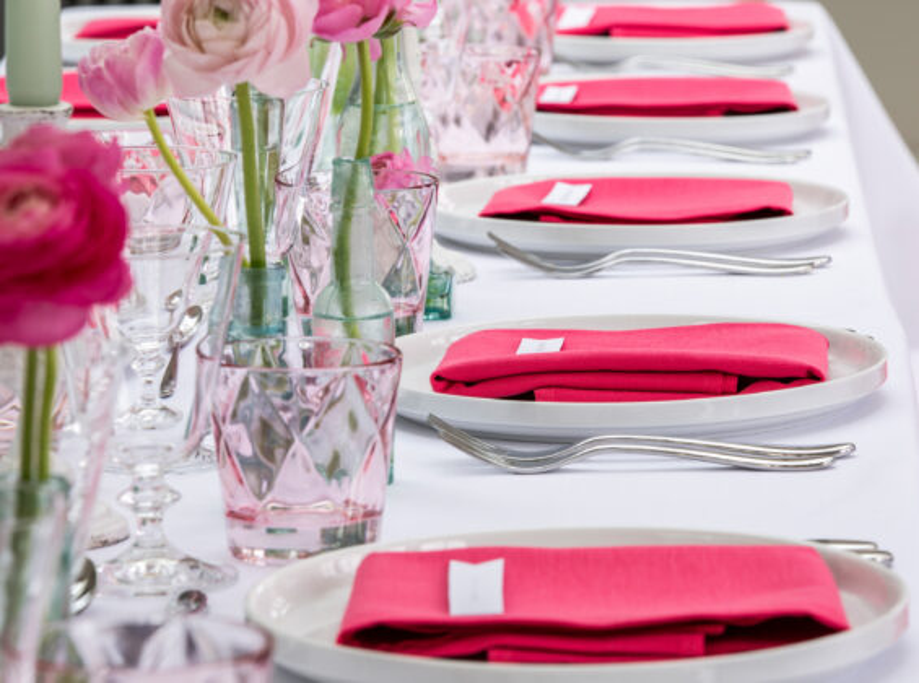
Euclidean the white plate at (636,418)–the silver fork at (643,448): 4cm
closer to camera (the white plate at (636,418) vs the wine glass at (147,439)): the wine glass
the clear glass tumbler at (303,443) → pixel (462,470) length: 17cm
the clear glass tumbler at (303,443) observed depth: 115cm
